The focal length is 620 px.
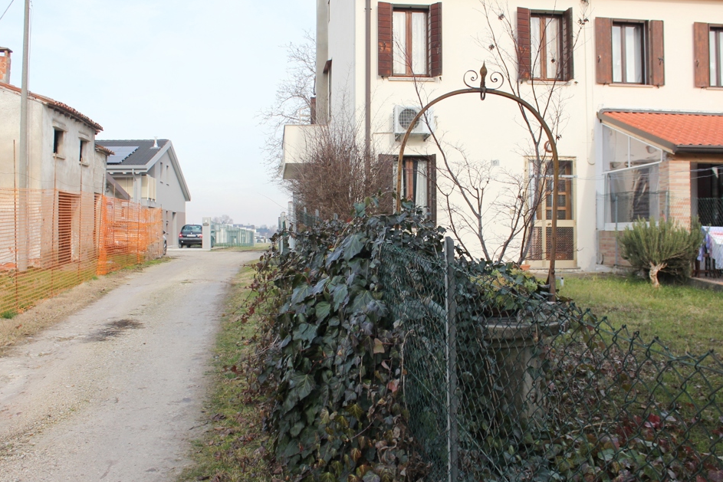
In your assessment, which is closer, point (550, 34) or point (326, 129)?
point (326, 129)

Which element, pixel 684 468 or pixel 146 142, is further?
pixel 146 142

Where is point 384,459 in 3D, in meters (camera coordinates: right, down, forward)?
(0.11, 1.02, 2.92)

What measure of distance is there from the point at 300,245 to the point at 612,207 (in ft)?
34.1

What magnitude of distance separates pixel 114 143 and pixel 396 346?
1570 inches

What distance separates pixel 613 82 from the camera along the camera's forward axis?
14.4m

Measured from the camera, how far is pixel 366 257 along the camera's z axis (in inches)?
138

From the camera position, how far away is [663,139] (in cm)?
1185

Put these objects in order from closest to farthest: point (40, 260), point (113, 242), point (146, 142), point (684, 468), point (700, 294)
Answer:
point (684, 468) < point (700, 294) < point (40, 260) < point (113, 242) < point (146, 142)

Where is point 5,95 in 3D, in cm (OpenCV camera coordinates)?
(-1005, -411, 1719)

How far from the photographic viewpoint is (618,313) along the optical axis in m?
7.70

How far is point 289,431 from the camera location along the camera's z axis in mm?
3497

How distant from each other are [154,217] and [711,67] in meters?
19.2

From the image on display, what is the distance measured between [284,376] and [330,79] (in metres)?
13.2

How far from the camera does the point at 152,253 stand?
22788 mm

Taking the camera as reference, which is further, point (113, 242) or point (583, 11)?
point (113, 242)

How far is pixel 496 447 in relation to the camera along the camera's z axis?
8.48 feet

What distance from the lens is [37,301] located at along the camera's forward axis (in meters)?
10.1

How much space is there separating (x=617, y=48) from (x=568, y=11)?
1.69m

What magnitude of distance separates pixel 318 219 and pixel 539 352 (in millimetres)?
6032

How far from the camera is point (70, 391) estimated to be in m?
5.56

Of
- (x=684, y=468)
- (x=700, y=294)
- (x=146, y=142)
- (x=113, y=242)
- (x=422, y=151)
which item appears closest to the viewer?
(x=684, y=468)

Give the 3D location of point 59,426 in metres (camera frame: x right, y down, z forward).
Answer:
(-2.26, 1.39, 4.64)
